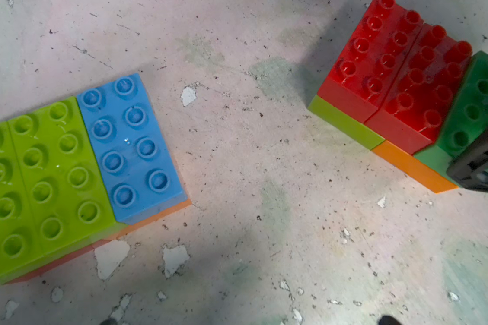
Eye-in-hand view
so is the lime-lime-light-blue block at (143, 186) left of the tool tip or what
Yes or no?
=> yes
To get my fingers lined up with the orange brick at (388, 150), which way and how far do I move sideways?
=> It comes to 0.084 m to the right.
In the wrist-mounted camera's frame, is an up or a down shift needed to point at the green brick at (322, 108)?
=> I'd say up.
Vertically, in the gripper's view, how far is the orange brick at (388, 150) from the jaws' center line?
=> You need 0.013 m up.
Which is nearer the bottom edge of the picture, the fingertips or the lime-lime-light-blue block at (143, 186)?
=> The fingertips are nearer the bottom of the picture than the lime-lime-light-blue block at (143, 186).
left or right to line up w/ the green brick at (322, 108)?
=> Pretty sure it's right.
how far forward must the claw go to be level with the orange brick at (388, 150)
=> About 0.094 m, forward only.
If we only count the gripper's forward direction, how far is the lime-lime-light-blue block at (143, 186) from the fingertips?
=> 0.050 m forward.
